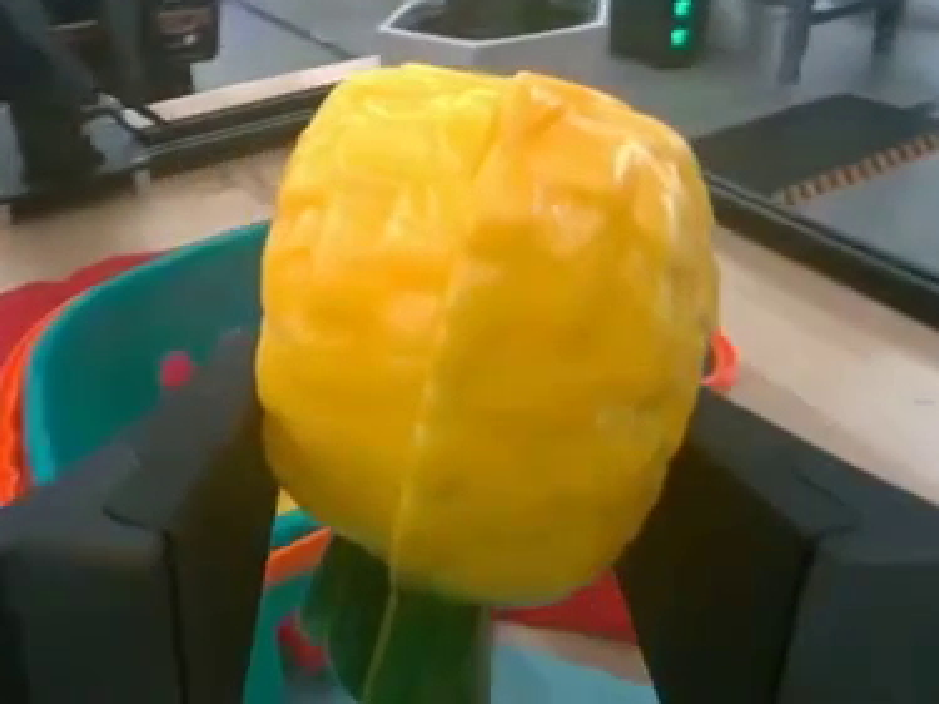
How much jaw opening does the yellow ribbed fruit require? (Unit: meters) No need to be exact. Digits only.
0.04
Say the depth of the yellow ribbed fruit. (Unit: meters) No need to be exact. Digits only.
0.07
